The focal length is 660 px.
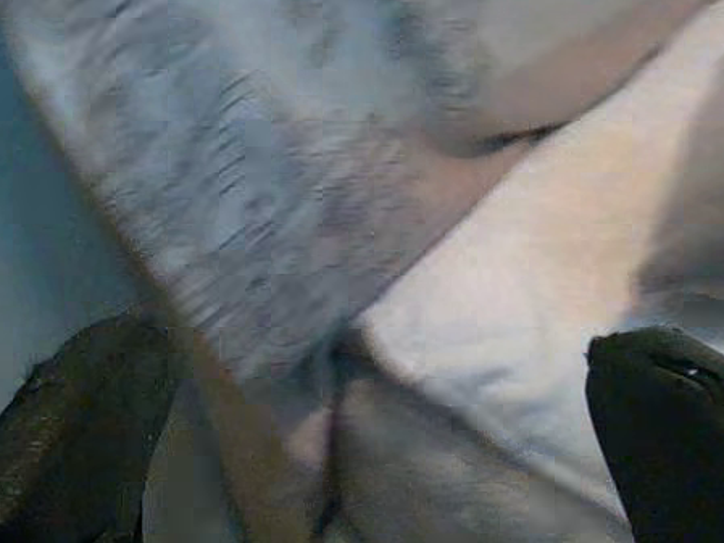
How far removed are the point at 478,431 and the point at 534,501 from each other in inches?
2.55

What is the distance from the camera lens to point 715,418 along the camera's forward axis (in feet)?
0.241

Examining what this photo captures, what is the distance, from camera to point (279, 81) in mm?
470

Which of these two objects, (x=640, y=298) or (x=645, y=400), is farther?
(x=640, y=298)

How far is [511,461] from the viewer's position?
1.584 feet

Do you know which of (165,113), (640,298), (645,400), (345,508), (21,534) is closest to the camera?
(21,534)

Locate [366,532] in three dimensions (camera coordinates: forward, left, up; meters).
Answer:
(0.611, -0.005, -0.245)

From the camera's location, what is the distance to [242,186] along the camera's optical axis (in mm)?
429

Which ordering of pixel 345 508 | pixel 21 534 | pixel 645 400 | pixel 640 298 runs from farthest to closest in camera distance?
pixel 345 508 > pixel 640 298 > pixel 645 400 > pixel 21 534

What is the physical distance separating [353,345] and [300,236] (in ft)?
0.328

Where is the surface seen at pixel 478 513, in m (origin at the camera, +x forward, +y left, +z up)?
(0.517, -0.091, -0.190)

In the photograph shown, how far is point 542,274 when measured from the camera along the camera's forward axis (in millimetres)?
525

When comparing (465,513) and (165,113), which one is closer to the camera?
(165,113)

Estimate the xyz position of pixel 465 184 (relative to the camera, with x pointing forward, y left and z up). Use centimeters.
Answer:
(61.6, -9.4, 7.8)

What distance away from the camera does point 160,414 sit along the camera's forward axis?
0.093 meters

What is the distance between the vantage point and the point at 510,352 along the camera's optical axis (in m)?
0.486

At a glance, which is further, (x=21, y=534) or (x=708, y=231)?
(x=708, y=231)

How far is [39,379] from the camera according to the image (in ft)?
0.244

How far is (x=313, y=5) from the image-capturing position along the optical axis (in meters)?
0.491

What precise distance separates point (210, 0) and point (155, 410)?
1.288 ft

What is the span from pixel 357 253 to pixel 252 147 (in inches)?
4.52

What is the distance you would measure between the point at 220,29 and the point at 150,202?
12.1 centimetres

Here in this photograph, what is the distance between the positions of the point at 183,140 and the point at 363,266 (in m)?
0.164
